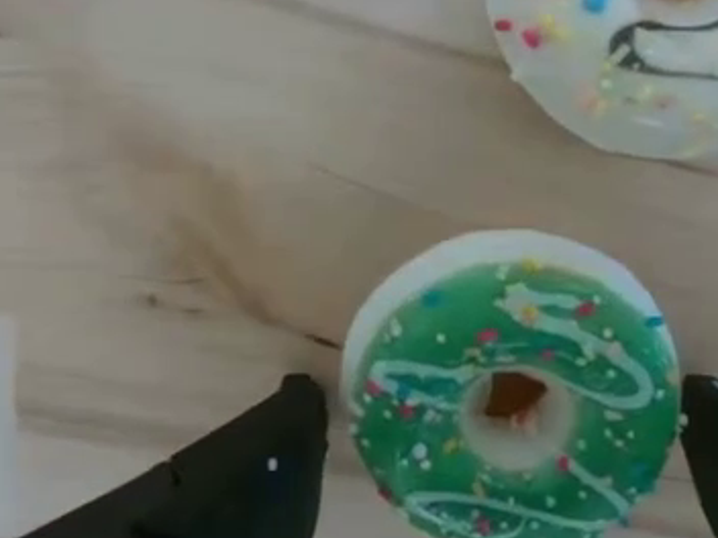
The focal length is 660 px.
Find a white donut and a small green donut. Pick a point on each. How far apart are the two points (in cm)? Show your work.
White donut: at (686, 19), depth ~ 8.1 cm
Small green donut: at (513, 406), depth ~ 10.0 cm
Gap across the image ~ 5.5 cm
Depth gap = 10.0 - 8.1 = 1.9 cm
Total distance = sqrt(gap across the image**2 + depth gap**2) = sqrt(5.5**2 + 1.9**2) = 5.8 cm
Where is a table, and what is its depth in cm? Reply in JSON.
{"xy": [35, 162], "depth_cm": 10.2}
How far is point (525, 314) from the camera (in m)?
0.086
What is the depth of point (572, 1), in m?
0.080
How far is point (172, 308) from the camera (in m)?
0.107
